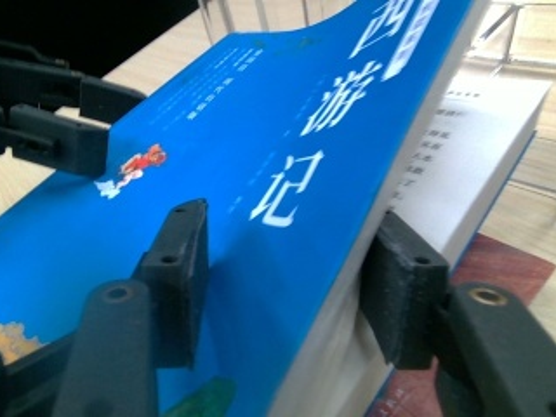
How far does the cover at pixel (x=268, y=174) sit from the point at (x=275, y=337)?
6.4 centimeters
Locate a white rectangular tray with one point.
This photo doesn't show any white rectangular tray.
